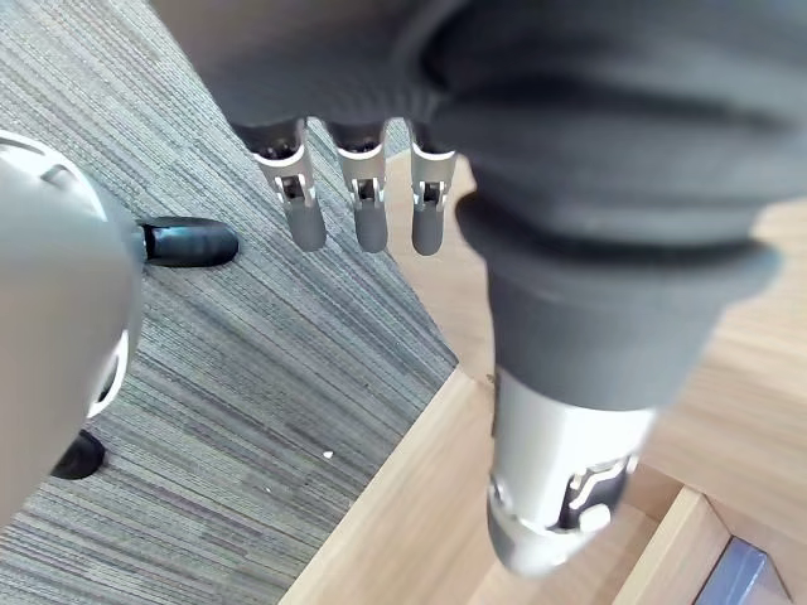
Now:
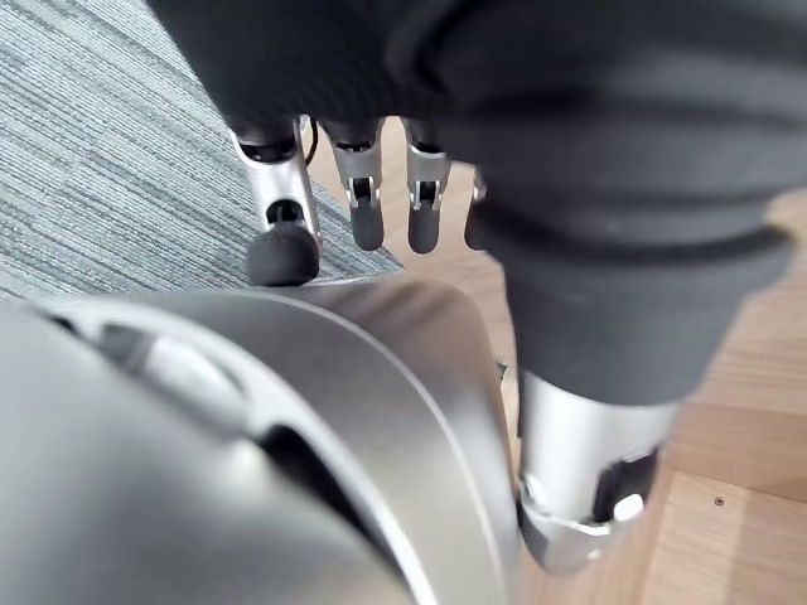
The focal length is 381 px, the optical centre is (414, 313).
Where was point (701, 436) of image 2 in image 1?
hidden
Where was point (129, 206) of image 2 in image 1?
[217, 187]
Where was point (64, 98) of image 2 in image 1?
[184, 94]
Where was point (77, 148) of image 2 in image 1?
[188, 135]
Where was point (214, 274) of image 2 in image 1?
[268, 249]
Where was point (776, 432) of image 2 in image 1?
hidden
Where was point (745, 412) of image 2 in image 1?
hidden
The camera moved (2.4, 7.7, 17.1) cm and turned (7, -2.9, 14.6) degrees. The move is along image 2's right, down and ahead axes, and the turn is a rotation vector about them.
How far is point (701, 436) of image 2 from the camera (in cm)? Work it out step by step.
Same point in image 1: hidden, so can't triangulate
Depth ≈ 43.5 cm
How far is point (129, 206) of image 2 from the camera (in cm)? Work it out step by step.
Same point in image 1: (217, 187)
Lens distortion: small
With the camera's turn undone = (217, 187) rotated by (-7, 2.9, -14.6) degrees = (227, 287)
Parallax in x = 227 - 129 = 98 px
Pixels from centre = 227 - 414 = -187 px
Depth = (focal length · move right - pixels from centre · move ahead) / parallax = (381 · 2.4 - (-187) · 17.1) / 98 = (914.4 - (-3197.7)) / 98 = 4112.1 / 98 = 42.0 cm
